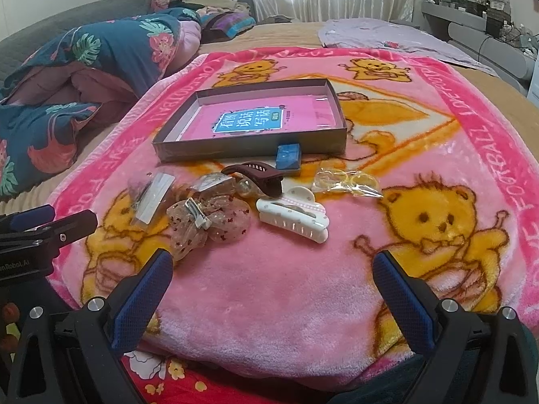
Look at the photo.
Prompt: Determine whether the blue block is narrower than 7 centimetres.
Response: yep

Prompt: Measure the blue block seen at <288, 157> to the shallow grey box seen at <178, 151>, straight line. (Unit: cm) Leave out the unit.
Response: 17.5

Prompt: Nearer to camera: the shallow grey box, or the sheer bow clip seen at <210, 222>?
Response: sheer bow clip

Prompt: Find the distance between the brown hair clip seen at <259, 173> and the camera. (Unit: cm) Leave out the unit.
Response: 25.5

